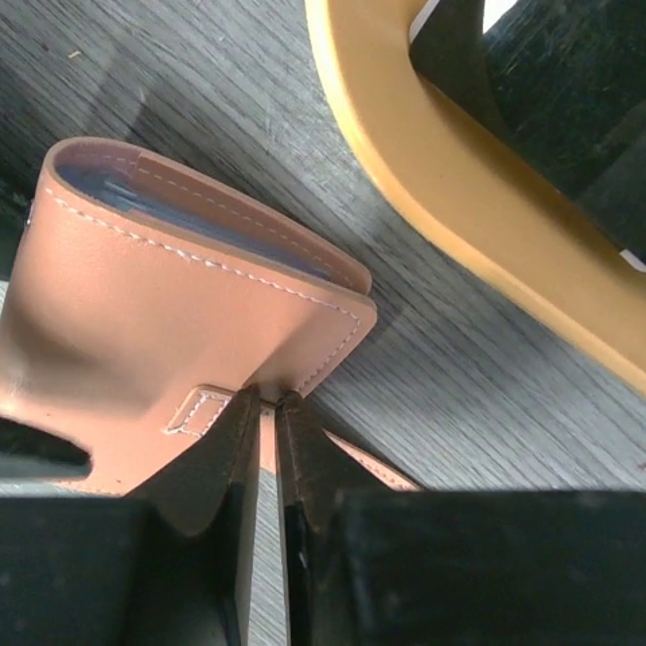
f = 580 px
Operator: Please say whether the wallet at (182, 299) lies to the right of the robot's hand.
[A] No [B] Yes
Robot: [A]
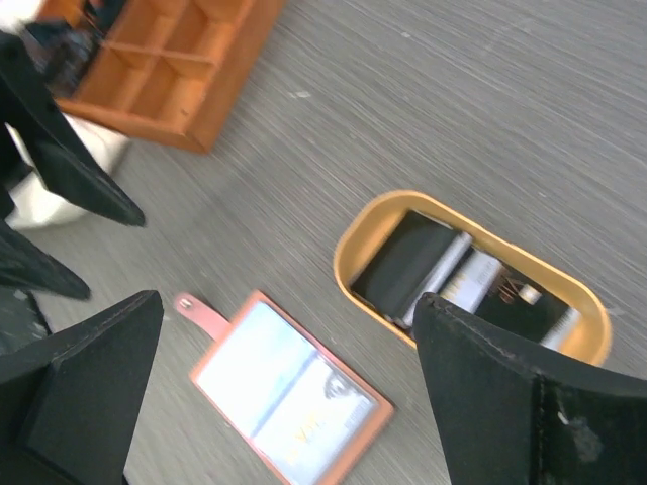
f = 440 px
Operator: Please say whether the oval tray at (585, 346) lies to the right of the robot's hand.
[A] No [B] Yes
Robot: [B]
